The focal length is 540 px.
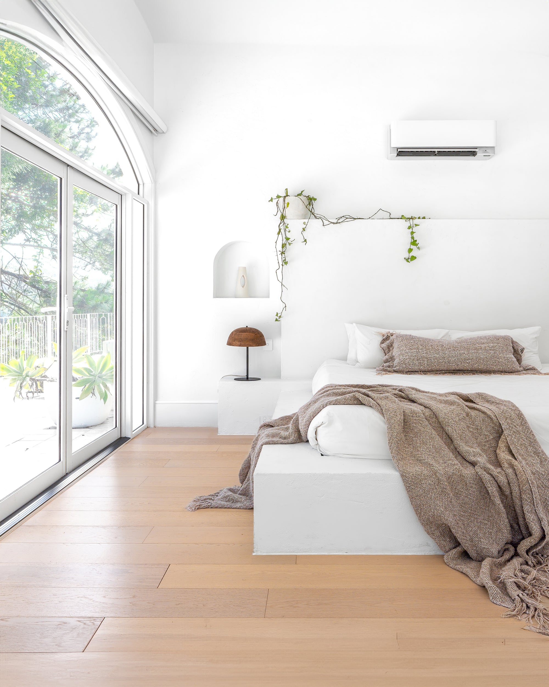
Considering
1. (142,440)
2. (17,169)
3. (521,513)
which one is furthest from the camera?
(142,440)

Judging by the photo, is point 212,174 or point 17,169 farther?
point 212,174

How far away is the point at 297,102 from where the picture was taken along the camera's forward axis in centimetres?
436

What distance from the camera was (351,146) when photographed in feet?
14.3

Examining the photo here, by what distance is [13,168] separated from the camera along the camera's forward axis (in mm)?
2559

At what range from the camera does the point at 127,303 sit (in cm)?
416

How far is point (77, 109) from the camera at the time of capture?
3.32 m

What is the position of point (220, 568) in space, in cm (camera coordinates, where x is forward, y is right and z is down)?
(203, -20, 85)

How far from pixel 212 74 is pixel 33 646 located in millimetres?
4165

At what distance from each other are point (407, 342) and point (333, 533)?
1.78 meters

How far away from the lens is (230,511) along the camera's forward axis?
262 cm

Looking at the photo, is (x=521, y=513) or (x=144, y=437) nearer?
(x=521, y=513)

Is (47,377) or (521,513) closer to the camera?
(521,513)

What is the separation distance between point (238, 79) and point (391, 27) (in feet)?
4.06

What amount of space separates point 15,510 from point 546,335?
3.83 m

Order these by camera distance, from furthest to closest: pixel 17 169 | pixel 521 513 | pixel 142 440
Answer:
1. pixel 142 440
2. pixel 17 169
3. pixel 521 513

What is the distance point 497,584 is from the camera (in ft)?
6.08

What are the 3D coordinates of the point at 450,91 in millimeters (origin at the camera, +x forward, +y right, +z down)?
(4312, 1421, -2028)

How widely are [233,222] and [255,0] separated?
61.4 inches

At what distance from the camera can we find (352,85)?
170 inches

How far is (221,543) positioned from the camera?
2256 millimetres

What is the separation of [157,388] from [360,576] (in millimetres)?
2904

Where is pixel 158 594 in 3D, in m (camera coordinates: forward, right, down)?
(1.83, -0.40, 0.86)
